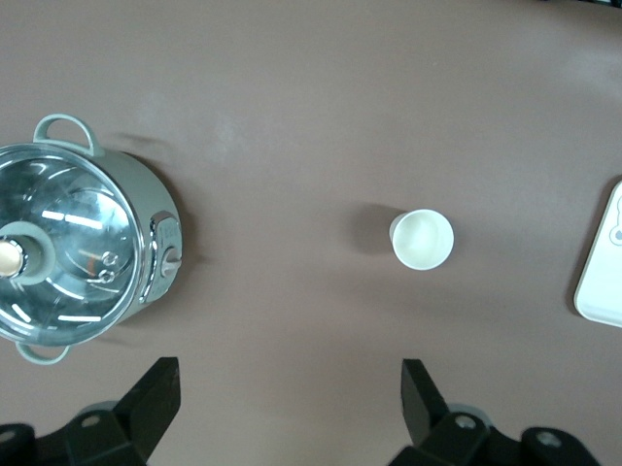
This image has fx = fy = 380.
From the fingertips, how far forward (along the gripper axis) is the cup at pixel (x=420, y=233)?
~32.3 centimeters

Left or right of the gripper: the cup at pixel (x=420, y=233)?
right

How far should the fingers shift up or down, in the wrist frame, to be in line with the cup at pixel (x=420, y=233)?
up: 3.9 centimeters

